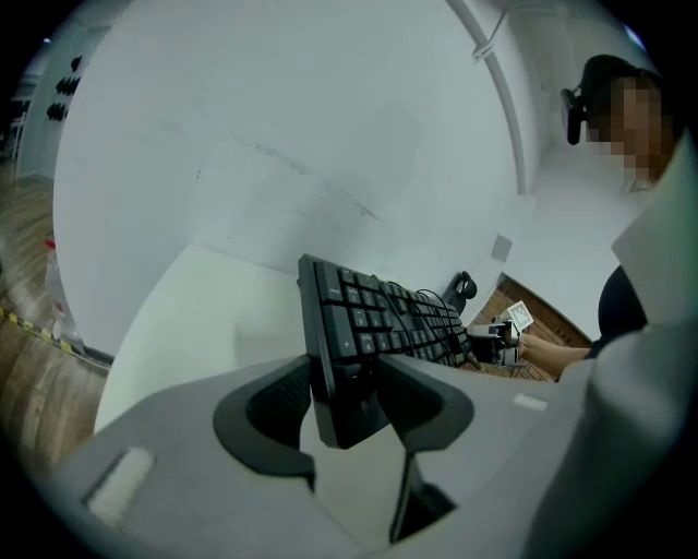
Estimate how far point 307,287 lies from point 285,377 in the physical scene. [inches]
2.5 inches.
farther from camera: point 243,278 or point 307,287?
Point 243,278.
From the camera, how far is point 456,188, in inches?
25.0 inches.
